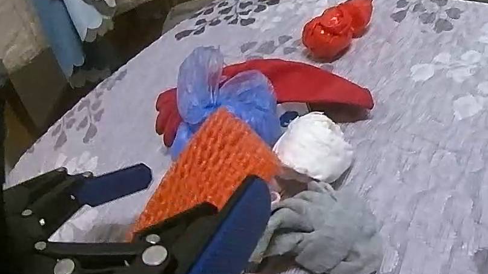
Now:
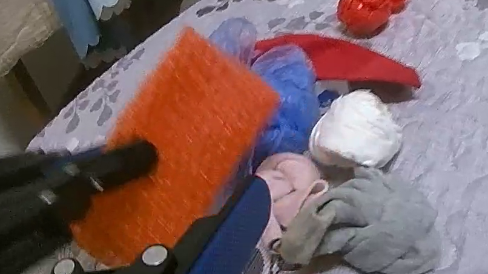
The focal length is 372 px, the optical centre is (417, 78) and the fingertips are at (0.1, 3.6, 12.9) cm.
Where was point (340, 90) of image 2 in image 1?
[299, 111]
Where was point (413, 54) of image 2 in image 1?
[371, 76]
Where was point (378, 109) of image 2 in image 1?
[329, 129]
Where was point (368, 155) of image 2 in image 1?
[318, 171]
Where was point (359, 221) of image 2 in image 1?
[306, 227]
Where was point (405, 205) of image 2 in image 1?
[346, 212]
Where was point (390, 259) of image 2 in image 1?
[333, 260]
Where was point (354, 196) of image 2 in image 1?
[302, 205]
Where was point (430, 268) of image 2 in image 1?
[373, 271]
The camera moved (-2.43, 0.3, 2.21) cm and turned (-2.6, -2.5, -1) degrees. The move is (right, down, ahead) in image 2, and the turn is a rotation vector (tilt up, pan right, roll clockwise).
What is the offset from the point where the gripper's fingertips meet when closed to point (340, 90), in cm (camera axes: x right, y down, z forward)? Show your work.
Same point in image 1: (299, 111)
Lens distortion: too large to triangulate
Estimated depth ≈ 26.6 cm
Right of the camera = (x - centre x) × depth / focal length = (340 - 417) × 26.6 / 372 = -5.5 cm
Down from the camera = (y - centre y) × depth / focal length = (90 - 78) × 26.6 / 372 = 0.9 cm
Offset = (right, down, depth) - fingertips = (-5.5, 0.9, 26.6) - (0.1, 3.6, 12.9) = (-5.6, -2.7, 13.7) cm
Would the fingertips close on that exact spot? no
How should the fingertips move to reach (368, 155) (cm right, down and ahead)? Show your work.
Same point in image 1: (318, 171)
Lens distortion: too large to triangulate
Estimated depth ≈ 20.3 cm
Right of the camera = (x - centre x) × depth / focal length = (368 - 417) × 20.3 / 372 = -2.7 cm
Down from the camera = (y - centre y) × depth / focal length = (155 - 78) × 20.3 / 372 = 4.2 cm
Offset = (right, down, depth) - fingertips = (-2.7, 4.2, 20.3) - (0.1, 3.6, 12.9) = (-2.8, 0.6, 7.4) cm
Would the fingertips close on that exact spot? no
